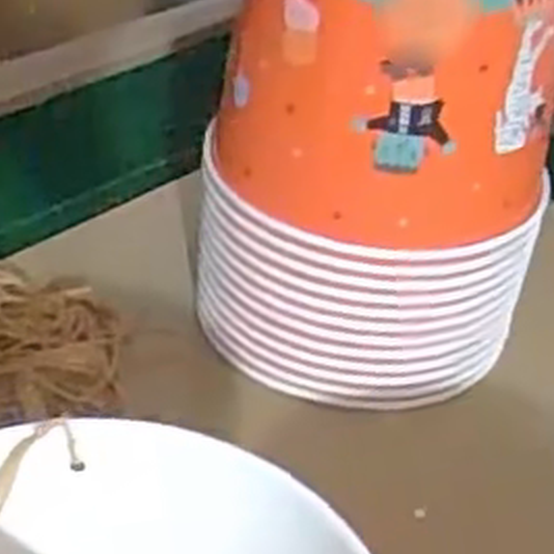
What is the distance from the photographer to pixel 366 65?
1.555 ft

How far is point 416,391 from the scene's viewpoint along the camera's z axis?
0.558 m

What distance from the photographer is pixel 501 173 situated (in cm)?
50.8

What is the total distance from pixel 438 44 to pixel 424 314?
0.131 metres

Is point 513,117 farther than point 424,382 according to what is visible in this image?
No

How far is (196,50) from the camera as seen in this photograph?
2.698 feet

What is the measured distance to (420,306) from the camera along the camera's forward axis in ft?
1.771

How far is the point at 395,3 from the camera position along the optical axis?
46.1cm

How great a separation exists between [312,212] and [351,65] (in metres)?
0.064

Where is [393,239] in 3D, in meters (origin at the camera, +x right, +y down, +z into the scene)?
(0.049, -0.016, 0.510)

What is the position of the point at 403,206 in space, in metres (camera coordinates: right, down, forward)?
(0.053, -0.029, 0.502)

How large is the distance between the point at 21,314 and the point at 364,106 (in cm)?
19.3

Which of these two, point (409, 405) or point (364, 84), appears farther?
point (409, 405)

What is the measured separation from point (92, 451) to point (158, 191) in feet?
1.169

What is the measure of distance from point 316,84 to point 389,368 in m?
0.141

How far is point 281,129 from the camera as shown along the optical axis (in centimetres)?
50.7

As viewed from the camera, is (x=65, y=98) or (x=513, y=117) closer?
(x=513, y=117)

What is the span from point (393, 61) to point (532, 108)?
2.82 inches

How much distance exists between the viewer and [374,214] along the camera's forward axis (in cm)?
50.2

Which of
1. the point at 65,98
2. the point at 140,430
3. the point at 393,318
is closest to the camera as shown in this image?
the point at 140,430

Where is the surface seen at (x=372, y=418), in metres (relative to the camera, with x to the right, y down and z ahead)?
(0.045, 0.066, 0.557)

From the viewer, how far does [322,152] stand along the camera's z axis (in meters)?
0.495

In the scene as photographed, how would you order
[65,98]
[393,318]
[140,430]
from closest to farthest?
[140,430], [393,318], [65,98]
